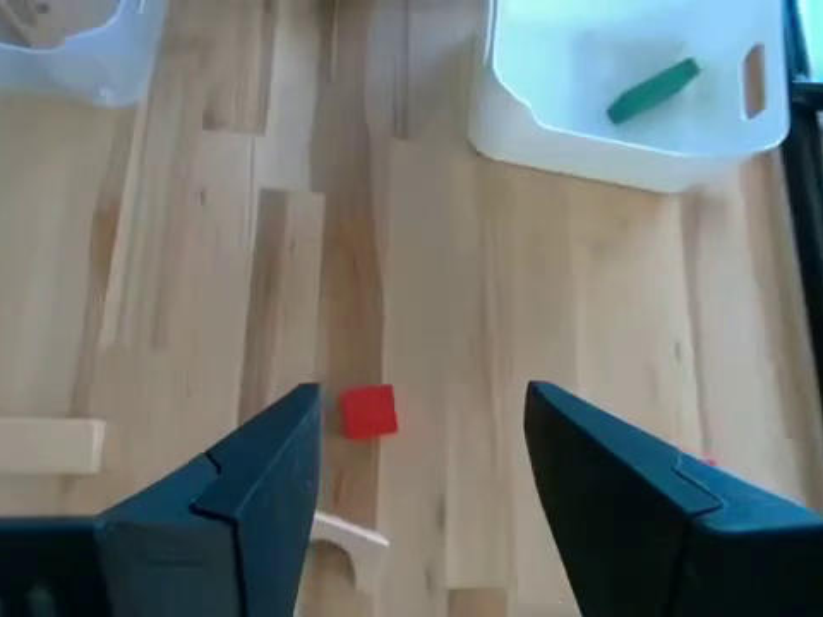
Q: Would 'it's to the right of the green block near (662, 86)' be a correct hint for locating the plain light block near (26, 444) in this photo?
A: no
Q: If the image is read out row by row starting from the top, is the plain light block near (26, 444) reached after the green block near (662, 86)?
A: yes
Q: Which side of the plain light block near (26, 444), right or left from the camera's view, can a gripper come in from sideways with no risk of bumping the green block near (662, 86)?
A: left
